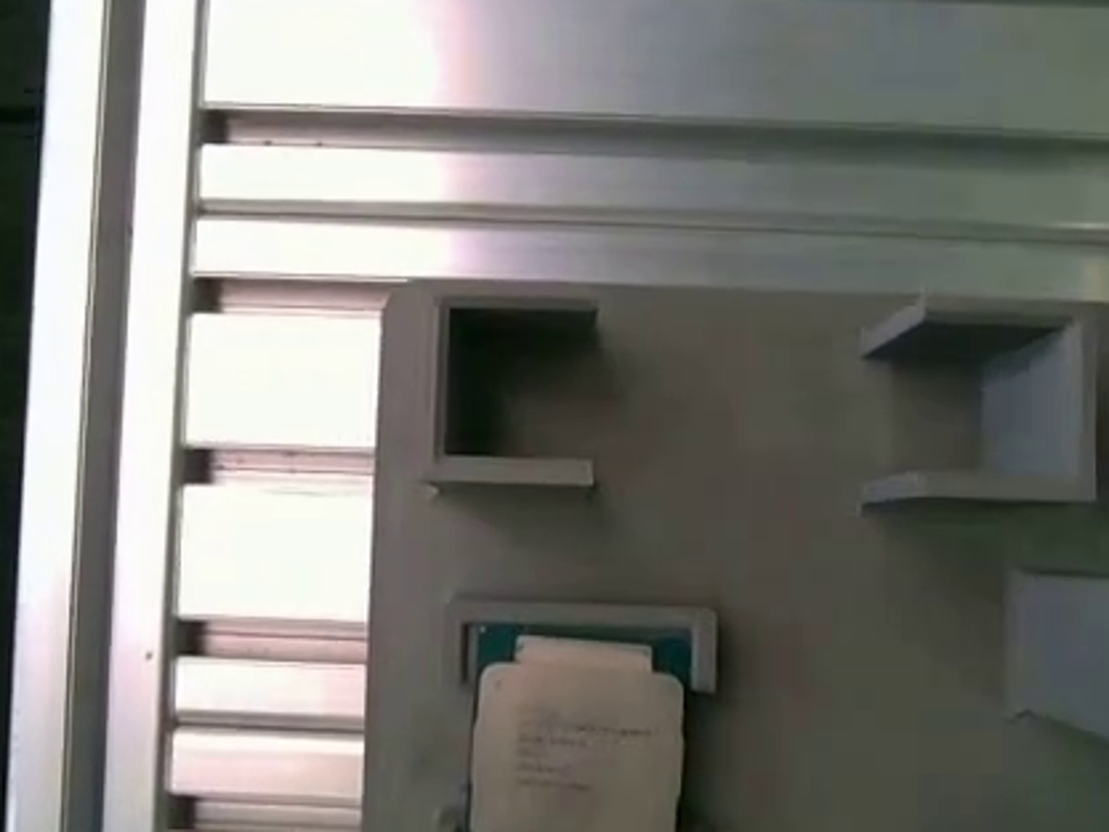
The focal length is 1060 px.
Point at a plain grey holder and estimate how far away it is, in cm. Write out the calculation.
Position in the image: (1017, 354)
Endpoints: (978, 304), (978, 501)
Apparent size = 501 - 304 = 197 px
True size ~ 3.7 cm
Distance = focal length * true size / apparent size = 1060 * 3.7 / 197 = 19.9 cm
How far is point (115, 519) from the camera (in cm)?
24.4
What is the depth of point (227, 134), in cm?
25.0
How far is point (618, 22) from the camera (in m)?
0.25
